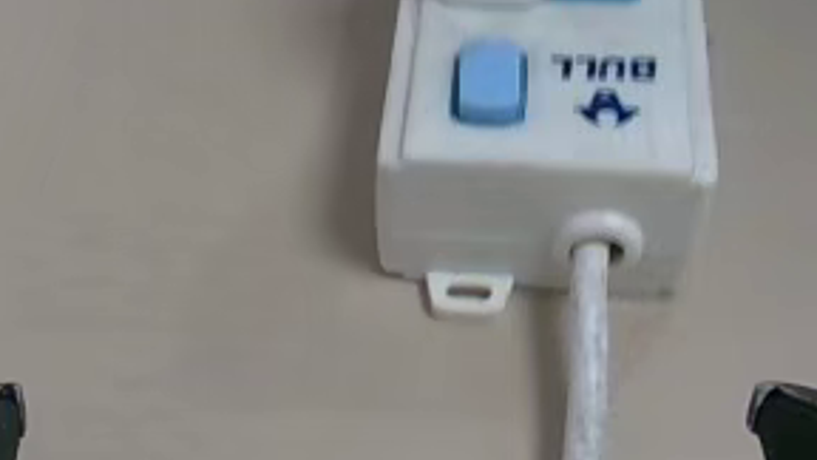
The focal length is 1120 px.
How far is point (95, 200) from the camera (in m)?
0.237
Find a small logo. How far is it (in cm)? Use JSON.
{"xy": [602, 112], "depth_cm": 19.2}
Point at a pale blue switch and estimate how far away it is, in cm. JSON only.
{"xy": [489, 63], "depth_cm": 19.6}
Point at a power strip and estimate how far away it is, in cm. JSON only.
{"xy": [546, 126], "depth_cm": 19.1}
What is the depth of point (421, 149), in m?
0.191
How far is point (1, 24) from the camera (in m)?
0.270
